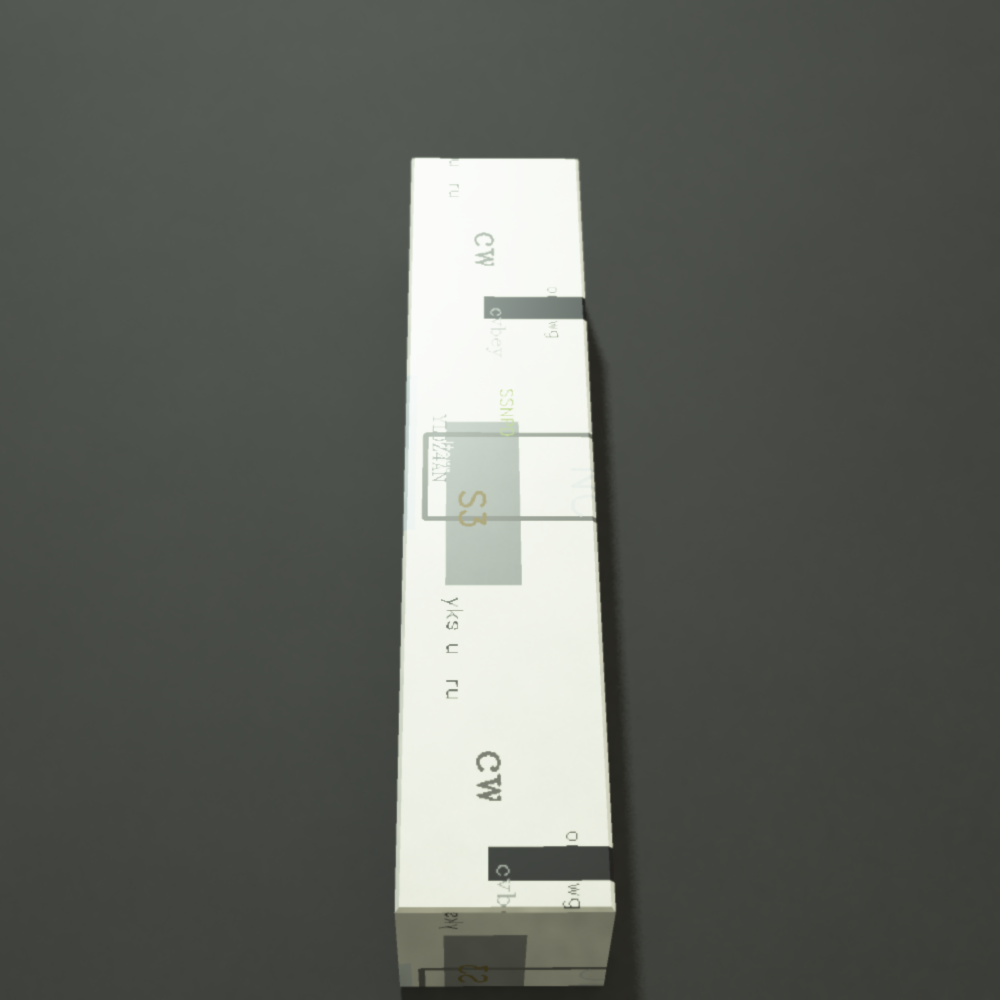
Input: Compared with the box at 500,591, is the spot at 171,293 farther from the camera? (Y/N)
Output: Y
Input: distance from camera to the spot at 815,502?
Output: I'd estimate 44.9 cm.
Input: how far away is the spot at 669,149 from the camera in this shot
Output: I'd estimate 51.7 cm.
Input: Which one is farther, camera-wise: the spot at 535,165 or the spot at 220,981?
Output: Probably the spot at 535,165.
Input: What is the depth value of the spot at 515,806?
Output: 35.9 cm, roughly.
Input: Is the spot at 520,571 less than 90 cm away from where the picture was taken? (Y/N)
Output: Y
